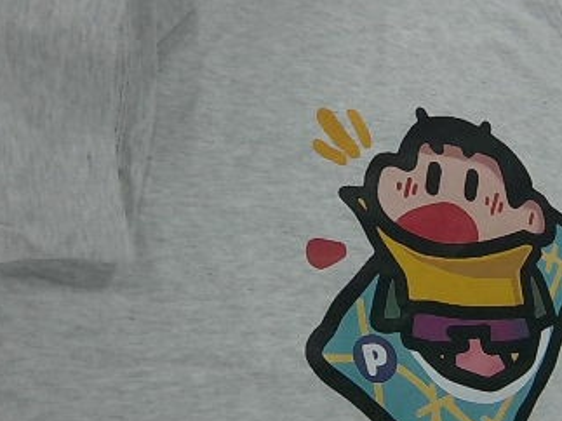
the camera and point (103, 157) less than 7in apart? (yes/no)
no
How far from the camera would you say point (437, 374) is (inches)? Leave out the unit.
16.9
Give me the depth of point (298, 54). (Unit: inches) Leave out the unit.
17.2
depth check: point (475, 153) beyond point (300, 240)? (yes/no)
yes
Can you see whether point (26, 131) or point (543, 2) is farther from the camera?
point (543, 2)
